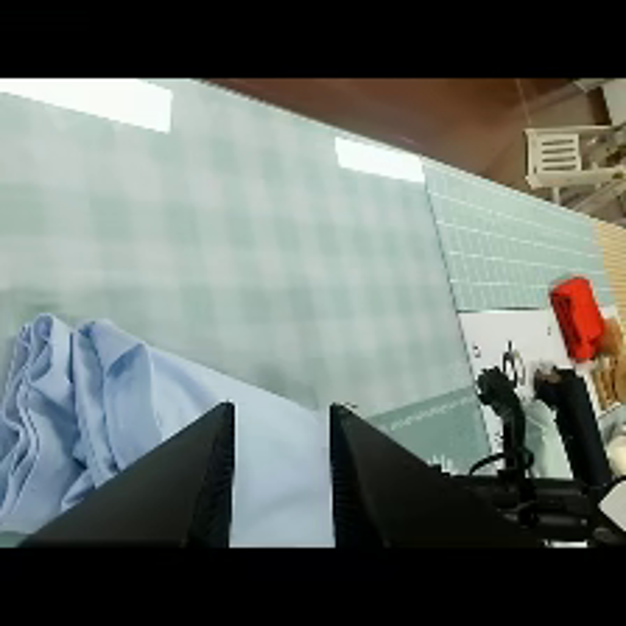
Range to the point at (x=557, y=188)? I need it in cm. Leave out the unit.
436.3
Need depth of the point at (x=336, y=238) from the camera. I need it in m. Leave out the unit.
0.789
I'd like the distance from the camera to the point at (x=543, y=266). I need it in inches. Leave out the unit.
56.0
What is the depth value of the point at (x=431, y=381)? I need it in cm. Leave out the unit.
89.2
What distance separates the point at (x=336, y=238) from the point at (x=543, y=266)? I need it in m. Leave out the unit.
0.796
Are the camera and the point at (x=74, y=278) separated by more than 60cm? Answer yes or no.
No
